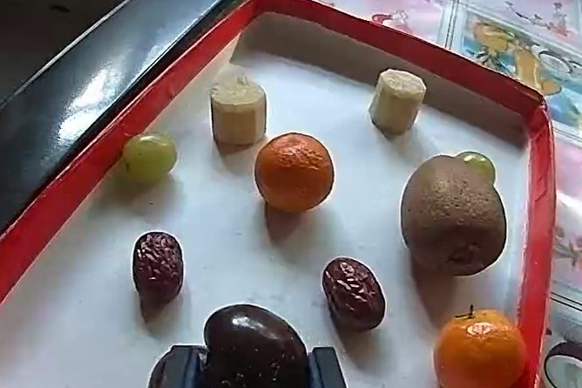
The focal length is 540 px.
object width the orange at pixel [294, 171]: 3.4 cm
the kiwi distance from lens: 21.2 cm
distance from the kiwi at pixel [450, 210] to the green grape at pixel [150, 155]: 13.4 cm
